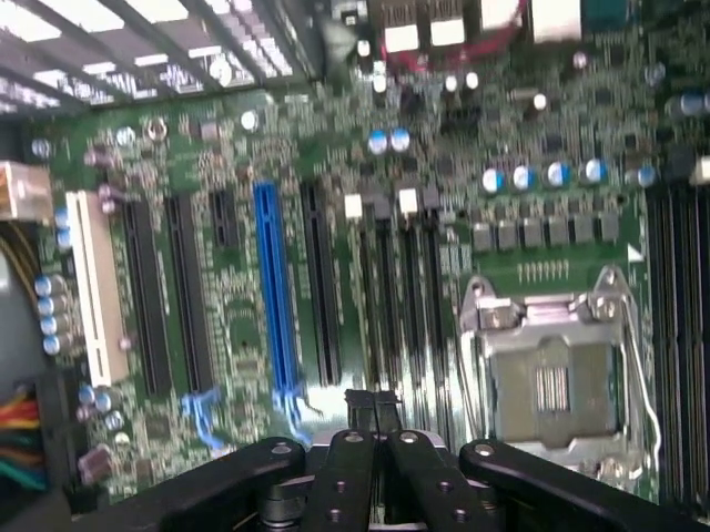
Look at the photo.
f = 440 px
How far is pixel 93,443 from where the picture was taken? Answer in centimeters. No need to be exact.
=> Roughly 21 cm from the viewpoint.
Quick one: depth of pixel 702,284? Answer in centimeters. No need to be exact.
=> That's 18 cm.
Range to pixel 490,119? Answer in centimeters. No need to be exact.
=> I'd estimate 18 cm.
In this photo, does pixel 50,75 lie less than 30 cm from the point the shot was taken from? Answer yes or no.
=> Yes.
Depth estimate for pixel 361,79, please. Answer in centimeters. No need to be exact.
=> I'd say 19 cm.
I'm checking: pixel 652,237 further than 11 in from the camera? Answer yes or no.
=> No.
